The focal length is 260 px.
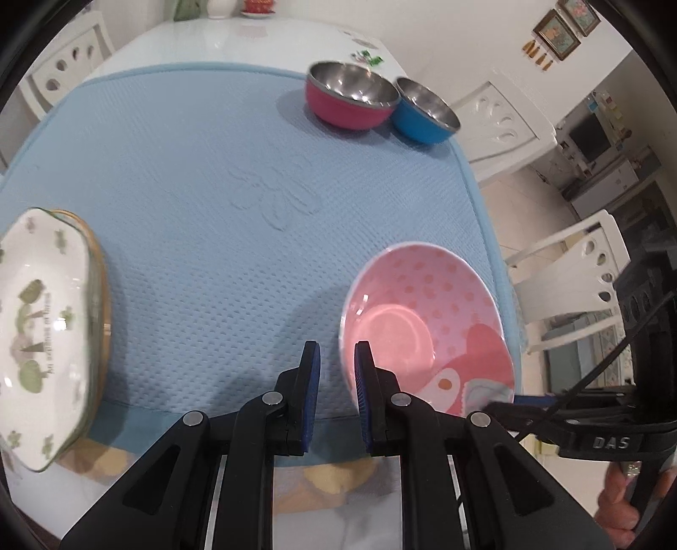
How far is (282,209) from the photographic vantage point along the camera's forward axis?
21.6 centimetres

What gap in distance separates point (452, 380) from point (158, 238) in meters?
0.26

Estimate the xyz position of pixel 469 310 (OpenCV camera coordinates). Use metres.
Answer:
(0.106, 0.023, 0.184)

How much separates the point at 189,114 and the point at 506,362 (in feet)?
1.30

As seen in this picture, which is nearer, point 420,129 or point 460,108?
point 420,129

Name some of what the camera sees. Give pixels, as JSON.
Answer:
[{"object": "red bowl", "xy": [351, 97]}]

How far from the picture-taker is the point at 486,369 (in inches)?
6.39

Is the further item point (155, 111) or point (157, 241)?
point (155, 111)

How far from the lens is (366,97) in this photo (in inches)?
11.03

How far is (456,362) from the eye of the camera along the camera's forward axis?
187 mm

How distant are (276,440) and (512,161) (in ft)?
2.40

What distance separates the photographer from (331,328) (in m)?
0.19

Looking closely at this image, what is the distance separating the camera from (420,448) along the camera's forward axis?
2.14 inches

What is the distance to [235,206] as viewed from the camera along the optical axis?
202mm

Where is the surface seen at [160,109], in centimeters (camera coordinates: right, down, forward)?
(-21.6, -21.2, 21.0)

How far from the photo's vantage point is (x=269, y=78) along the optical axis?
0.29 m

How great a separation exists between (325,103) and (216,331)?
0.25 m

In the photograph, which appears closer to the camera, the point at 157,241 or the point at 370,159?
the point at 157,241
